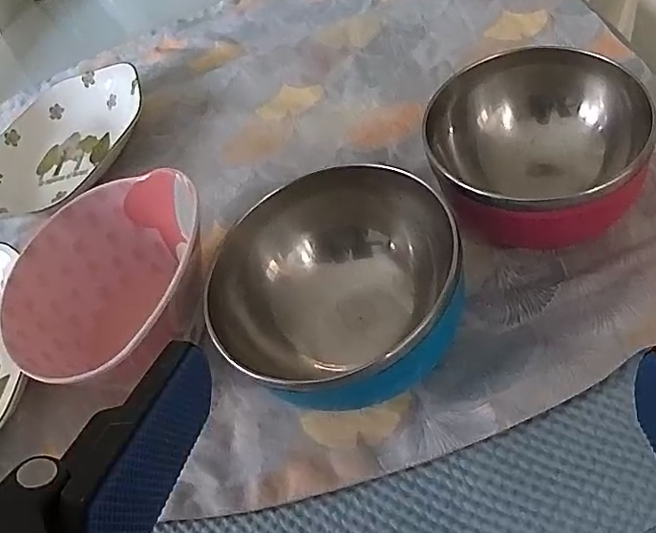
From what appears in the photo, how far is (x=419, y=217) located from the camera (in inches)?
10.62

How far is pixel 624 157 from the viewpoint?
0.852 ft

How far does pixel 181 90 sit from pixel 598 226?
1.309 feet

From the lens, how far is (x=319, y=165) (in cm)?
39.5

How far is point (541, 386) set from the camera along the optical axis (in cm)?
25.0

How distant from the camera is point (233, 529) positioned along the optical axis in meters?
0.27

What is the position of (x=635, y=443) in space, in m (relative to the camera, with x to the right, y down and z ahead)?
(0.129, 0.081, 0.222)

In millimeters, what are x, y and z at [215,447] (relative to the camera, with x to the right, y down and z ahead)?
(-60, 94, 294)

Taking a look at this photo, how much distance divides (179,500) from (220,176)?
0.23m

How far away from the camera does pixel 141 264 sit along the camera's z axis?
0.37m

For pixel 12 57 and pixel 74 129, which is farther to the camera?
pixel 12 57

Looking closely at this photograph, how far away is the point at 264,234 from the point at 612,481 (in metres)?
0.20

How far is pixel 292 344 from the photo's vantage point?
286 millimetres

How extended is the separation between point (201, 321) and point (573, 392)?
189mm

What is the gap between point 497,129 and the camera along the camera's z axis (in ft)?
1.01

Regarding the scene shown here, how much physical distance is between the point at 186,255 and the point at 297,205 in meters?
0.06

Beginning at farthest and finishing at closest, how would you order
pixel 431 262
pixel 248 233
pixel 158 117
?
pixel 158 117, pixel 248 233, pixel 431 262

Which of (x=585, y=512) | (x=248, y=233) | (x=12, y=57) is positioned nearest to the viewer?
(x=585, y=512)

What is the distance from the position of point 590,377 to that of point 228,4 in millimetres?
560

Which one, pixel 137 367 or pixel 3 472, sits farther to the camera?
pixel 3 472

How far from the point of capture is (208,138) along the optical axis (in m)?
0.46

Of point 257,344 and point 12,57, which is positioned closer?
point 257,344

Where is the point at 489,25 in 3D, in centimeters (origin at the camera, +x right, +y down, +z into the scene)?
(12.8, -19.4, 43.5)
